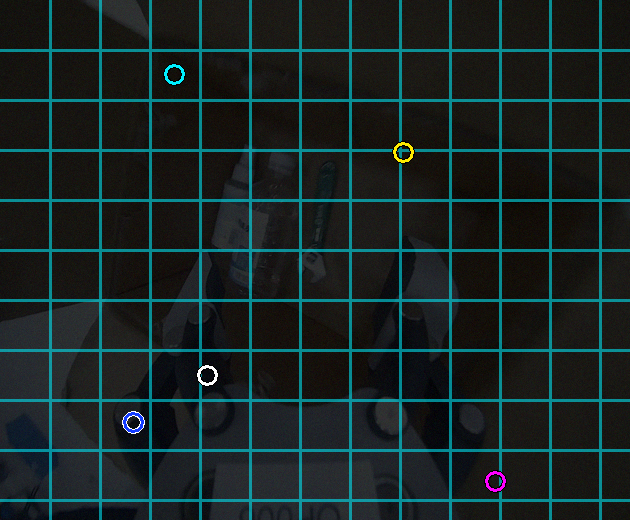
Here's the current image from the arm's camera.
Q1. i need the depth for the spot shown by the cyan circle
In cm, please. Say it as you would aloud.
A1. seventeen centimetres

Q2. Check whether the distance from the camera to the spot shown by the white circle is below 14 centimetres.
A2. yes

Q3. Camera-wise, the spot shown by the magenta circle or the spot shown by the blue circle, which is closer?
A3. the spot shown by the blue circle

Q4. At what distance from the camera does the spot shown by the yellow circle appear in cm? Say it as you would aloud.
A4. eighteen centimetres

